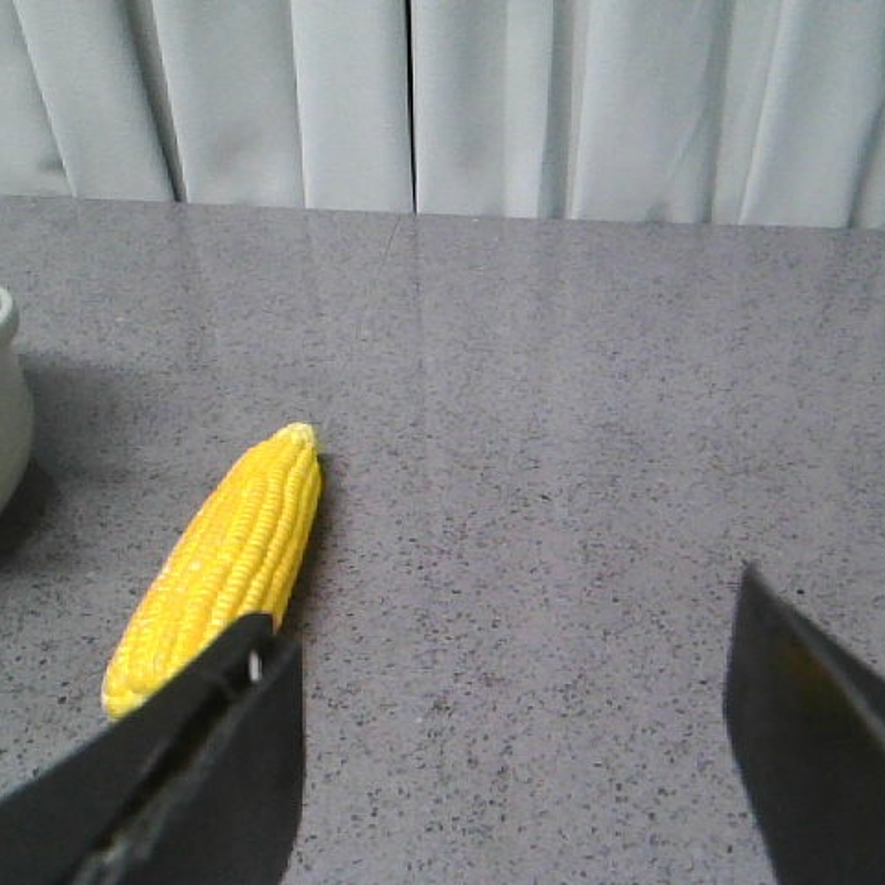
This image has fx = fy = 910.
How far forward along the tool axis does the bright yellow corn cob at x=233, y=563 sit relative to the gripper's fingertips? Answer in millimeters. 211 millimeters.
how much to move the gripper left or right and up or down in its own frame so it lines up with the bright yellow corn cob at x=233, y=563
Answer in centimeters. Left: 10.4 centimeters, down: 10.3 centimeters.
